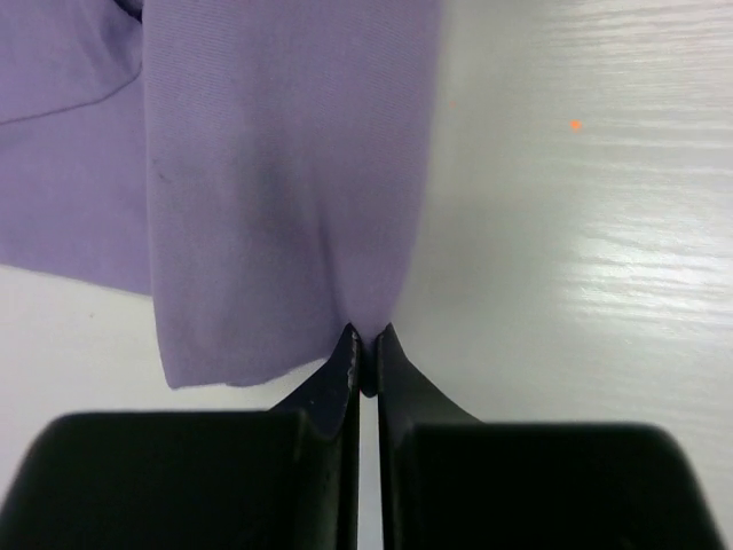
<question>How far away from the viewer does the spot at pixel (645, 71) sit? I need it in centimetres. Reply in plain English.</question>
<answer>Roughly 12 cm.</answer>
<question>what is distance of the spot at pixel (201, 407) to the camera
I need it in centimetres. Reply in plain English.</question>
<answer>21 cm from the camera.</answer>
<question>The spot at pixel (679, 461) vs the spot at pixel (119, 366): is the first one nearer the camera? Answer yes or no.</question>
<answer>yes</answer>
<question>The spot at pixel (38, 338) or the spot at pixel (638, 408): which one is farther away from the camera? Reply in plain English.</question>
<answer>the spot at pixel (38, 338)</answer>
